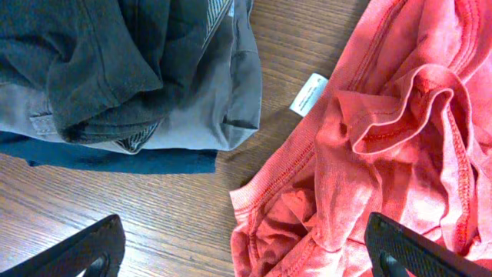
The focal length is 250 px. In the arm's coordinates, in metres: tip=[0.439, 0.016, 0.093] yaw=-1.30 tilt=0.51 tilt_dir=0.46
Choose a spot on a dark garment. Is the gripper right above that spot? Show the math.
Dark garment: at (71, 156)
Spot straight below the gripper: (257, 190)
Error right in the image: about -0.140 m
Error up in the image: about 0.022 m
Image right, in the arm's axes = (cos(yaw), sin(yaw)) = (cos(-1.30), sin(-1.30)) = (0.267, -0.964)
Image up, in the arm's axes = (-sin(yaw), cos(yaw)) = (0.964, 0.267)
Move = error right * image right + error up * image up = -0.140 * (0.267, -0.964) + 0.022 * (0.964, 0.267) = (-0.016, 0.141) m
Target = tip + move = (0.439, 0.016) + (-0.016, 0.141) = (0.423, 0.157) m
Length of the move = sqrt((-0.016)^2 + 0.141^2) = 0.142 m
Lined up (within 0.02 m)? 0.142 >= 0.02, so no
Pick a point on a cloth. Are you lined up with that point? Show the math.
Cloth: at (385, 153)
Spot straight below the gripper: (257, 190)
Error right in the image: about 0.079 m
Error up in the image: about 0.028 m
Image right, in the arm's axes = (cos(yaw), sin(yaw)) = (cos(-1.30), sin(-1.30)) = (0.267, -0.964)
Image up, in the arm's axes = (-sin(yaw), cos(yaw)) = (0.964, 0.267)
Move = error right * image right + error up * image up = 0.079 * (0.267, -0.964) + 0.028 * (0.964, 0.267) = (0.048, -0.069) m
Target = tip + move = (0.439, 0.016) + (0.048, -0.069) = (0.487, -0.053) m
Length of the move = sqrt(0.048^2 + (-0.069)^2) = 0.084 m
Lined up (within 0.02 m)? 0.084 >= 0.02, so no
